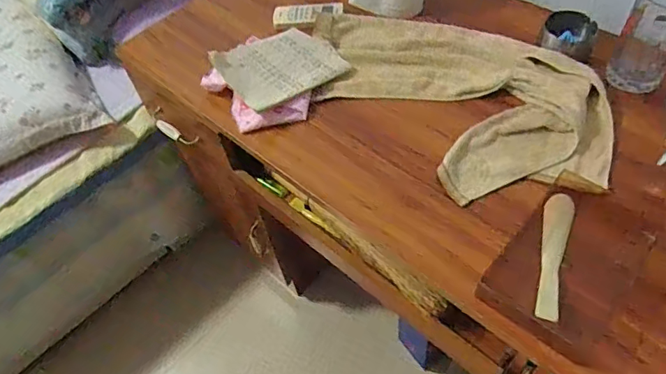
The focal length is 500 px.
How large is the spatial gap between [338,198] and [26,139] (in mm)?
674

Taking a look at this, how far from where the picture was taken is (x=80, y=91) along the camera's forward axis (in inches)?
42.02

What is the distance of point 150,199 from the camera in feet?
4.019

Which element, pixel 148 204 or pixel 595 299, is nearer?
pixel 595 299

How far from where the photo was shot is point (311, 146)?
782 mm

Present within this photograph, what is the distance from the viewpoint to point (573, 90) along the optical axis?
28.69 inches

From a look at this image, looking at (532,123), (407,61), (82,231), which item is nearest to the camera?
(532,123)

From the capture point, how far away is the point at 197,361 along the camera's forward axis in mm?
1361

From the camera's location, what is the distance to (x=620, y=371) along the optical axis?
1.768ft

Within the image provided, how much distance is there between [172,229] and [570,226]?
1003 millimetres

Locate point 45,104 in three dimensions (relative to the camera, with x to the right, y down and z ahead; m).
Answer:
(-0.588, -0.169, 1.020)

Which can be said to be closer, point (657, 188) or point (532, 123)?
point (657, 188)

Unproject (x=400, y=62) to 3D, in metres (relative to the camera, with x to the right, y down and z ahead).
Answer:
(0.111, -0.205, 0.822)

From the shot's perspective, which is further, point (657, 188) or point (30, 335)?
point (30, 335)

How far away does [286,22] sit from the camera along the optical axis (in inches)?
35.63

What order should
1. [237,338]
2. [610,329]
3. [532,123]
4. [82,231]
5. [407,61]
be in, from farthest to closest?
[237,338] > [82,231] > [407,61] > [532,123] > [610,329]

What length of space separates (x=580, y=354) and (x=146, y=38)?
0.875 m

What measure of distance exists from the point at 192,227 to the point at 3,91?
53.6 cm

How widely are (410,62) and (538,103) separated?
211 mm

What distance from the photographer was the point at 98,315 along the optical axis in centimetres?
132.5

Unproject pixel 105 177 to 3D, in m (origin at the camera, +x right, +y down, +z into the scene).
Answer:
(-0.498, -0.021, 1.093)

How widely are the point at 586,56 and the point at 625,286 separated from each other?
401 mm

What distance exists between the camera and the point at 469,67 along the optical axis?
2.628 feet
